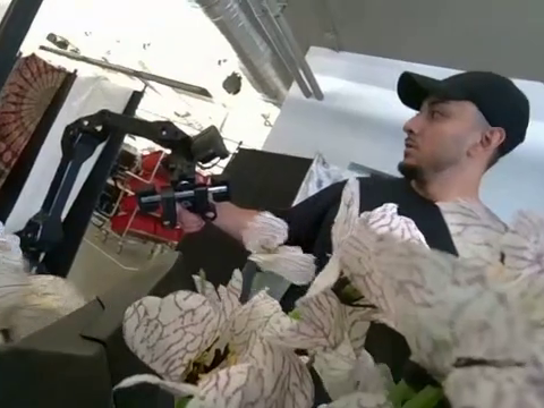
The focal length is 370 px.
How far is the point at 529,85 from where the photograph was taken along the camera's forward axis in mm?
3041

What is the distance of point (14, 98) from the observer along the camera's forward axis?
303.2 centimetres

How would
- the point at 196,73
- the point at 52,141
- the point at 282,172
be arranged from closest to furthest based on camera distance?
the point at 282,172 → the point at 52,141 → the point at 196,73

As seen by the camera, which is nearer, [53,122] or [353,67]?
[53,122]

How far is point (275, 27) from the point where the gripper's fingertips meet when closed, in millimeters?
2958

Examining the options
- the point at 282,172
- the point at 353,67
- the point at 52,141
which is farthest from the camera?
the point at 353,67

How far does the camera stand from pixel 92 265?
144.93 inches

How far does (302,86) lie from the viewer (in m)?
3.563

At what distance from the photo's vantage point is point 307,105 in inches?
144.61

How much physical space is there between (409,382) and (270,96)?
4.152 m

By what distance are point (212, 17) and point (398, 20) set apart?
1493 mm

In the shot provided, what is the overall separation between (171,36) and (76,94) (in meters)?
1.909

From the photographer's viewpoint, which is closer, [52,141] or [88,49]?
[52,141]

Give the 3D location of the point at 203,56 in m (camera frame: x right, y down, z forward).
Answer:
(-0.814, -1.740, 4.273)

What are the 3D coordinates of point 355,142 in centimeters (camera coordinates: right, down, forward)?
(75.0, -56.4, 343.9)

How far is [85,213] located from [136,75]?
8.355 feet

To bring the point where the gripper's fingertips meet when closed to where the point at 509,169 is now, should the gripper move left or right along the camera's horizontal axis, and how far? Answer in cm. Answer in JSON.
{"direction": "right", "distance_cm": 178.1}

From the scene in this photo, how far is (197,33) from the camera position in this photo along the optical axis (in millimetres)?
4218

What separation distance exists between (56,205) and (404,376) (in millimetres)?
923

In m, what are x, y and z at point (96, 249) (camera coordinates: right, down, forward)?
(-2.061, 0.539, 4.143)

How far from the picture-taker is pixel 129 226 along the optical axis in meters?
4.942

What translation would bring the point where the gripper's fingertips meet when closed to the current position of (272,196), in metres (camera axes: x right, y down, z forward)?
(-0.003, -0.065, 2.181)

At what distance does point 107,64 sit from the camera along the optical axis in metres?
4.426

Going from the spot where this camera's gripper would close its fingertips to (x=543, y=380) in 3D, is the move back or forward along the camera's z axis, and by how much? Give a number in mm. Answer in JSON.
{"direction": "back", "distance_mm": 60}

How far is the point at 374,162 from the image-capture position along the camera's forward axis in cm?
334.1

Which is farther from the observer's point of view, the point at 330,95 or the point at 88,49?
the point at 88,49

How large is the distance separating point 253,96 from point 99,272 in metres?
2.505
